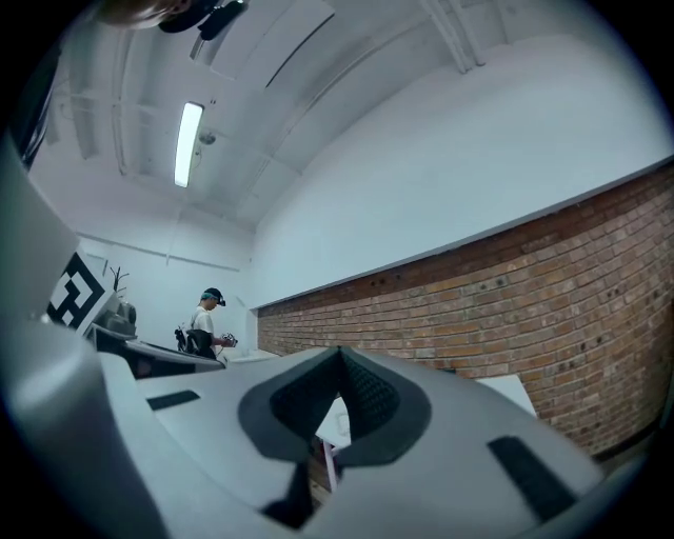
> At what distance from the camera does the spot at (299, 177) appear? Round it.
Approx. 2.1 m.
> Looking at this photo, what's the depth of the spot at (397, 333)? Round it.
Approx. 0.9 m.
> What is the depth value of the spot at (290, 339)? Round it.
Approx. 1.7 m.
> I need the actual distance from the spot at (414, 272) to the spot at (359, 159), not the on-screen one. Round it.
Approx. 1.1 m.
> I want to know how far the spot at (359, 159) is from the camera. Round it.
Approx. 1.2 m.
> The spot at (414, 272) or the spot at (320, 151), farther from camera?
The spot at (320, 151).
